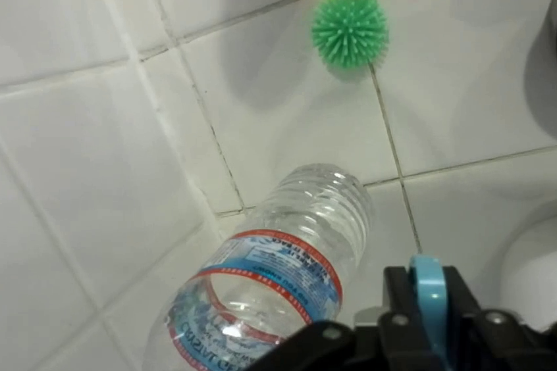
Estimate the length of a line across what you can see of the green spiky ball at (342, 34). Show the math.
True size ≈ 3.8 cm
Edges: (311, 34), (388, 34)
Size in pixels = 388 - 311 = 77 px
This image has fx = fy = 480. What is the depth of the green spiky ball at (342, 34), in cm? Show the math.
Depth = focal length × true size / size in pixels = 480 × 3.8 / 77 = 23.7 cm
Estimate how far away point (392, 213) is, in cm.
30.6
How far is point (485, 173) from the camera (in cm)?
27.9
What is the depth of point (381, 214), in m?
0.31
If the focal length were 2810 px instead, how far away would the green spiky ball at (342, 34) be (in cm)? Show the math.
Depth = focal length × true size / size in pixels = 2810 × 3.8 / 77 = 138.7 cm
